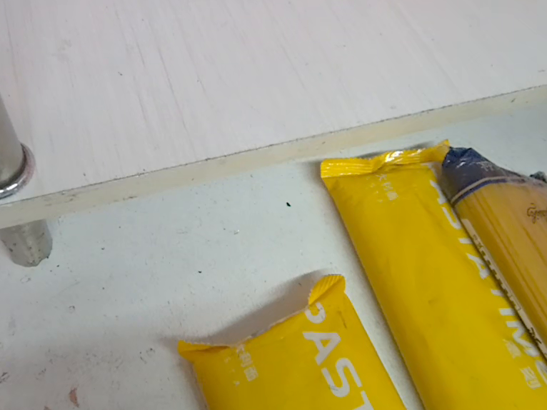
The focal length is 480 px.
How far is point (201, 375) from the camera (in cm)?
22.1
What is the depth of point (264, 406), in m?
0.21
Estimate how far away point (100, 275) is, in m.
0.26
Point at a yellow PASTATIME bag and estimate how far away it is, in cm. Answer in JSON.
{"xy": [490, 392], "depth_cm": 21.4}
